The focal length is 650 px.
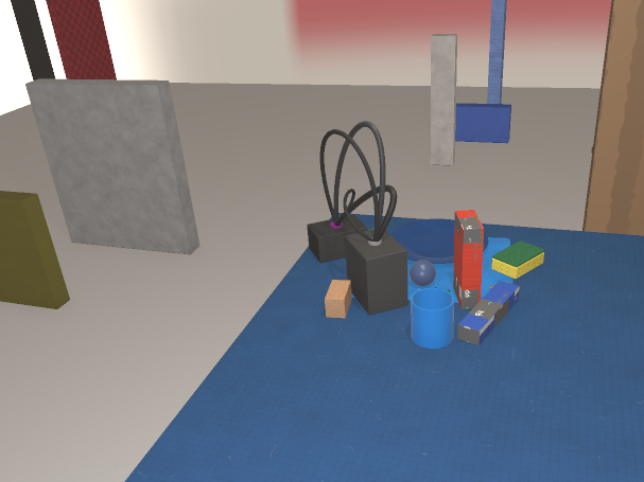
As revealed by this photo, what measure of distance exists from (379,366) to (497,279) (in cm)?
39.2

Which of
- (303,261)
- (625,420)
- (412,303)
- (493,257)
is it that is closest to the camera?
(625,420)

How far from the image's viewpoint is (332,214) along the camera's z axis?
1520mm

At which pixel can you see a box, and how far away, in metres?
(468,257), 1.246 metres

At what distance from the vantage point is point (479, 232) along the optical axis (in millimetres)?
1221

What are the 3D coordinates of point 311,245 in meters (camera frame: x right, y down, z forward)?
(-0.026, 0.010, 1.564)

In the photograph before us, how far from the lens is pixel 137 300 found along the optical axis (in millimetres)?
2788

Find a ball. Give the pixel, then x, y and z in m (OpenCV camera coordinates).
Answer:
[422,272], at (0.213, 0.067, 1.358)

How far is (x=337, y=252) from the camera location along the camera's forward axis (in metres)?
1.524

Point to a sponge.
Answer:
(518,260)

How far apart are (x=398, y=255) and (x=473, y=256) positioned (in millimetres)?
146

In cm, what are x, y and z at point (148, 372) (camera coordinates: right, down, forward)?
(-62.4, 47.2, 232.4)

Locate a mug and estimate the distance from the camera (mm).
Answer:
(432,322), 1167 mm

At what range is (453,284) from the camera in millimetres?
1370

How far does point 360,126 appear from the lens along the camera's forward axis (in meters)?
1.258

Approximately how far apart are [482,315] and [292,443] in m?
0.445

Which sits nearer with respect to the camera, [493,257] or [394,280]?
[394,280]

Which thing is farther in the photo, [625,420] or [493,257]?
[493,257]

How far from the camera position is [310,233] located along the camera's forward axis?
5.084 feet

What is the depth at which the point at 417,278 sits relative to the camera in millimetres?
1364

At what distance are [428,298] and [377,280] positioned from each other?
0.108 meters
